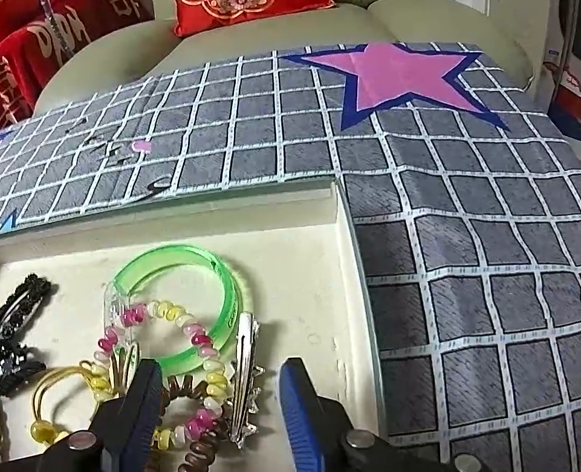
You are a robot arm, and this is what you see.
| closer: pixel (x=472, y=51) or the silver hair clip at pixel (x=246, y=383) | silver hair clip at pixel (x=246, y=383) |
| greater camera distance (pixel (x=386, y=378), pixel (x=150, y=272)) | pixel (x=150, y=272) |
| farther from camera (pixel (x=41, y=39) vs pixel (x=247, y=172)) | pixel (x=41, y=39) |
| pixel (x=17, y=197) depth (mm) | 299 |
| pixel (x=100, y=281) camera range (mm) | 214 |
